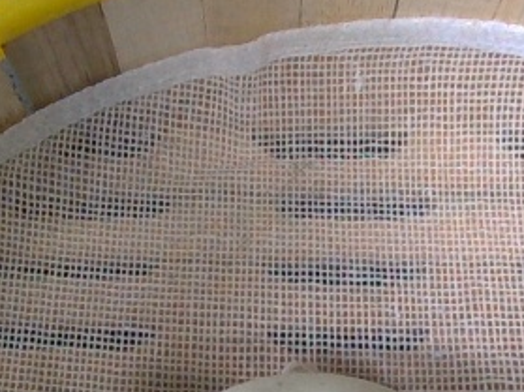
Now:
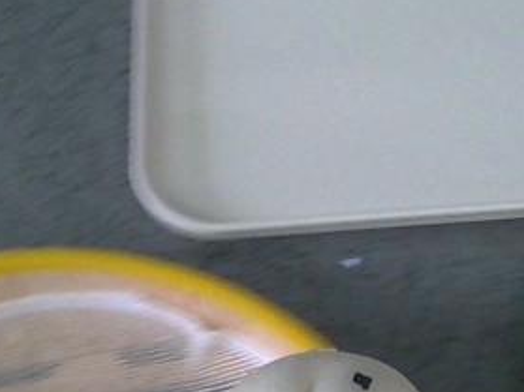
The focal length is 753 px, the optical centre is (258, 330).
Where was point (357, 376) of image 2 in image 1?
moved
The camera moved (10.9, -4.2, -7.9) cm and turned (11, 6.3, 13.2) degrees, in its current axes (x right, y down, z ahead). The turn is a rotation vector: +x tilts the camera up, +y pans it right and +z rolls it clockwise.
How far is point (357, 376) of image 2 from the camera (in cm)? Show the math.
Same point in image 1: it moved, so can't triangulate
Estimated depth ≈ 10.4 cm
